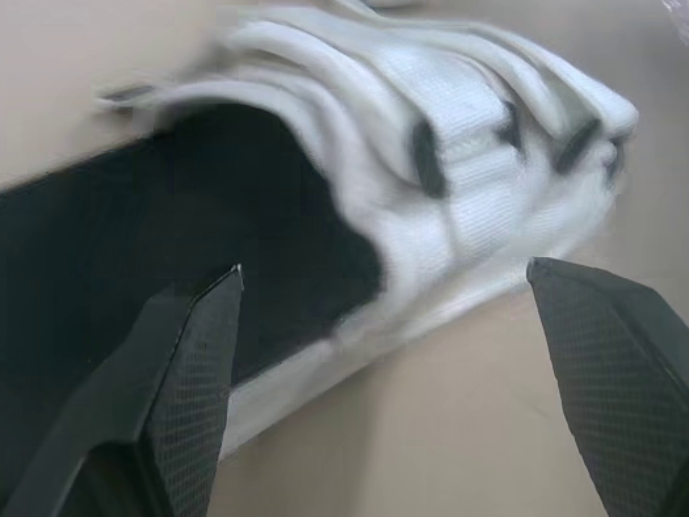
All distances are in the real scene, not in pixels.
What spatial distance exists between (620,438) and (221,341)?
0.207ft

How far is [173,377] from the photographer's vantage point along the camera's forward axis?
0.065 metres

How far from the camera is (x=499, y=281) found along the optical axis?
15.5cm

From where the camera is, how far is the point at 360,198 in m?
0.117

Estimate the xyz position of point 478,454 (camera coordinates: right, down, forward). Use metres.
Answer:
(0.033, 0.049, 0.129)

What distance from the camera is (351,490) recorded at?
12.0 centimetres

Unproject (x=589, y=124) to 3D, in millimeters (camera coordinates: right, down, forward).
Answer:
(69, -38, 144)

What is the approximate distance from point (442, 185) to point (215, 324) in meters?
0.067

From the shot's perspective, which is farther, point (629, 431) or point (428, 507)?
point (428, 507)

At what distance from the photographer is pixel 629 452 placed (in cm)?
6.9

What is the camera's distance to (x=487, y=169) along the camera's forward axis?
135mm

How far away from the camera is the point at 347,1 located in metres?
0.257

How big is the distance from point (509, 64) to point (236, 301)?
0.104 meters

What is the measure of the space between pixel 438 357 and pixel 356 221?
0.051 meters

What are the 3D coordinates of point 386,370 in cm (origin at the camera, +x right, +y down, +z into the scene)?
(1.1, 3.0, 13.9)

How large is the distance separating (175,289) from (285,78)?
3.07 inches

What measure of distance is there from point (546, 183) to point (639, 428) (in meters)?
0.095

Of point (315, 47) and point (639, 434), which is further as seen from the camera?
point (315, 47)

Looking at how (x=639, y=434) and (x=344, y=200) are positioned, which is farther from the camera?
(x=344, y=200)

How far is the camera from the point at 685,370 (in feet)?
0.203

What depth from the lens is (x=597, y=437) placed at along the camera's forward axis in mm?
77
